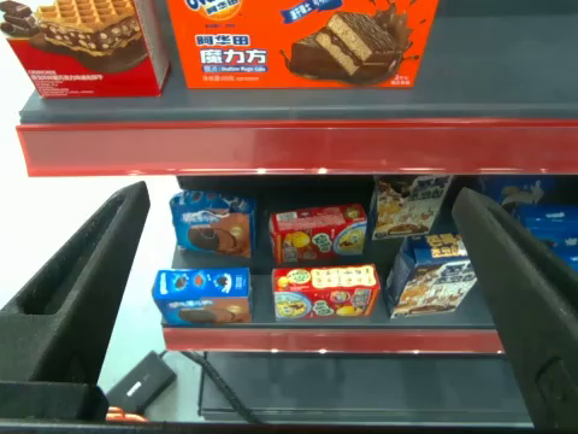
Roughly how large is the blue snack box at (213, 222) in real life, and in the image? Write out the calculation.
Real span: about 13.2 cm
Edges: (174, 218), (254, 227)
Span in the image = sqrt((254 - 174)^2 + (227 - 218)^2) = 81 px
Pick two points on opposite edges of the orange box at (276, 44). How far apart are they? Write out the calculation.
Real span: about 16.8 cm
Edges: (177, 44), (425, 44)
Span in the image = 425 - 177 = 248 px
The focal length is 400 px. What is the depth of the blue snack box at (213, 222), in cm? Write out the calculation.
Depth = focal length * real span / span in the image = 400 * 13.2 / 81 = 65.2 cm
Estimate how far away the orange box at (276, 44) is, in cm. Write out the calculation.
Depth = focal length * real span / span in the image = 400 * 16.8 / 248 = 27.1 cm
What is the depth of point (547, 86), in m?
0.297
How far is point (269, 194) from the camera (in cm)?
66.6
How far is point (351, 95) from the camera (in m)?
0.288
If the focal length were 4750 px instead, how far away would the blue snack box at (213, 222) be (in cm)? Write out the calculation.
Depth = focal length * real span / span in the image = 4750 * 13.2 / 81 = 774.1 cm
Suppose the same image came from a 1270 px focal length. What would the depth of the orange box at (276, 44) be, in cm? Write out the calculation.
Depth = focal length * real span / span in the image = 1270 * 16.8 / 248 = 86.0 cm
